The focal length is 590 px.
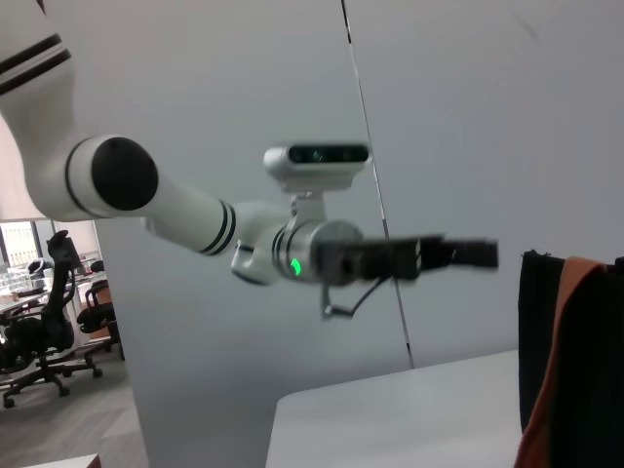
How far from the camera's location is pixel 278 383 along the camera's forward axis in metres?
0.839

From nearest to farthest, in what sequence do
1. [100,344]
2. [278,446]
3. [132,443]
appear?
[278,446]
[132,443]
[100,344]

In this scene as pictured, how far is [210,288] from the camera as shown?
82.5cm

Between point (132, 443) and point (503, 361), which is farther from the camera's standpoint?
point (132, 443)

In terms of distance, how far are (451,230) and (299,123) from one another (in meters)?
0.253

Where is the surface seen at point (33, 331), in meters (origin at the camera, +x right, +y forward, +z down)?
(-1.884, 3.943, 0.633)

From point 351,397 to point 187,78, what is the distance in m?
0.472

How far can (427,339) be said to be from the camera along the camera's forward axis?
32.57 inches

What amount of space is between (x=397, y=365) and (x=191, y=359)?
0.290 metres

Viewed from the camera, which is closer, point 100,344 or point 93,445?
point 93,445

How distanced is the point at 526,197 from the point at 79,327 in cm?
405.6

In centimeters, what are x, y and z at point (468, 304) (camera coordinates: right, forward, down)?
(20.8, 82.3, 9.6)

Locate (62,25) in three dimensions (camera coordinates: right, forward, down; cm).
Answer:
(-33.4, 77.9, -27.4)

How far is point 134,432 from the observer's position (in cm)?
257.8

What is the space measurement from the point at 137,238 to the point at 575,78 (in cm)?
62.9

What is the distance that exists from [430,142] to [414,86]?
0.255 feet

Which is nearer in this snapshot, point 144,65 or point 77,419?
point 144,65

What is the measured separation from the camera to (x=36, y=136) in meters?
0.442

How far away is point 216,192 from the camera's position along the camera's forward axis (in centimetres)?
80.1

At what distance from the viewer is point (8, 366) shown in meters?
3.833

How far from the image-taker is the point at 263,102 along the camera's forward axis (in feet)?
2.596

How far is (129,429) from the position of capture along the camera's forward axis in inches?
103.09

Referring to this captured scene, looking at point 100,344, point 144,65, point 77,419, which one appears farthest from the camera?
point 100,344
